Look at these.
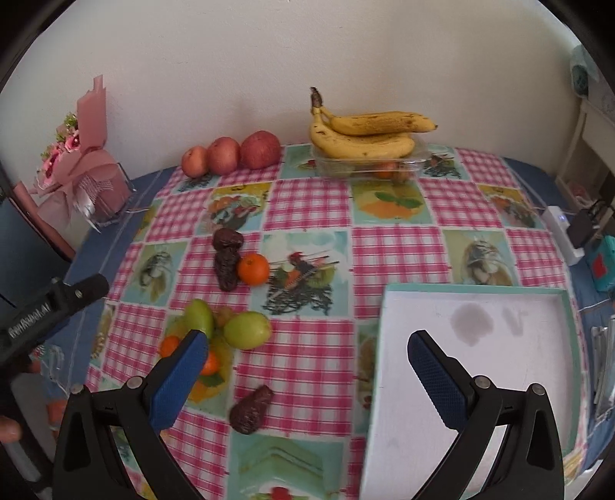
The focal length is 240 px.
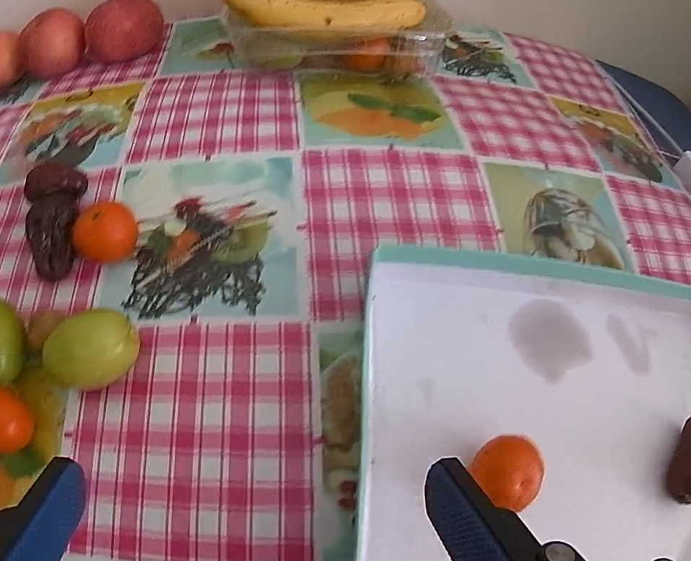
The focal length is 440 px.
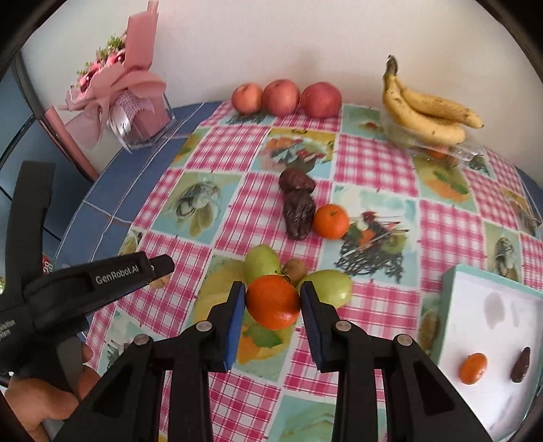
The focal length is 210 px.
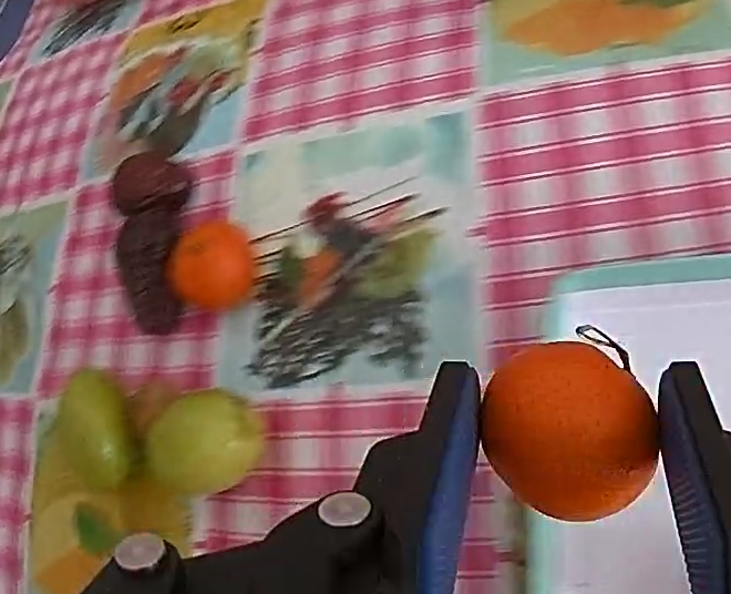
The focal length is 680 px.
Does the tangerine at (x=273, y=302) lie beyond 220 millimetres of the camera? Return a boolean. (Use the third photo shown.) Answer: False
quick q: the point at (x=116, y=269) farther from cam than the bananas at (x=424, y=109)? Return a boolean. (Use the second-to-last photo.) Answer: False
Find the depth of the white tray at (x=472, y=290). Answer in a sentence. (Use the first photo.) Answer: From the lens, the white tray at (x=472, y=290) is about 214 millimetres away.
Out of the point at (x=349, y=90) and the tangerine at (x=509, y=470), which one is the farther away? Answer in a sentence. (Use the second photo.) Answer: Seen from the camera, of the point at (x=349, y=90) and the tangerine at (x=509, y=470) the further one is the point at (x=349, y=90).
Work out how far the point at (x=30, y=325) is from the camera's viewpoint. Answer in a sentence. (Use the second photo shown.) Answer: The camera sees the point at (x=30, y=325) at a depth of 189 millimetres.
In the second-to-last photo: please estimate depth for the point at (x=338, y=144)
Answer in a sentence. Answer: The z-distance from the camera to the point at (x=338, y=144) is 298 millimetres.
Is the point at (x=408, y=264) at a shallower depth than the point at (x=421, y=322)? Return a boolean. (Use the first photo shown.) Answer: False
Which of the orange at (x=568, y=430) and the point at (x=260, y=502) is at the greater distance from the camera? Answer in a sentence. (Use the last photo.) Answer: Between the point at (x=260, y=502) and the orange at (x=568, y=430), the one that lies farther from the camera is the point at (x=260, y=502).
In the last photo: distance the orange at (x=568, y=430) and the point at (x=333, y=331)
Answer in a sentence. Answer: Measured point to point, the orange at (x=568, y=430) and the point at (x=333, y=331) are 170 millimetres apart.
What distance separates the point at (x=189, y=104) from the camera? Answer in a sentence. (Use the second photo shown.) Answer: The point at (x=189, y=104) appears at a camera distance of 316 millimetres.
